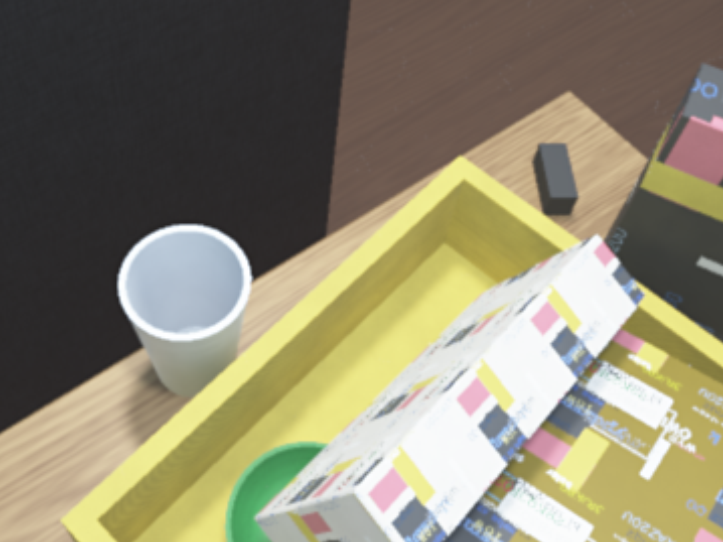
If I drew a straight line from the block seen at (554, 180) to pixel (295, 460), how long would it be?
Answer: ~10.0 inches
From the camera, how far is the cup seen at (186, 301)?
Answer: ~21.7 inches
What is the distance between the camera and pixel (212, 395)?
Answer: ~18.8 inches
what is distance between pixel (212, 395) and the cup seen at (186, 301)
Answer: ~3.6 inches
Checking: how far is the block seen at (554, 180) from my camera right now?
Answer: ~24.9 inches
hey which is further back, pixel (687, 438) or pixel (295, 460)
Answer: pixel (295, 460)
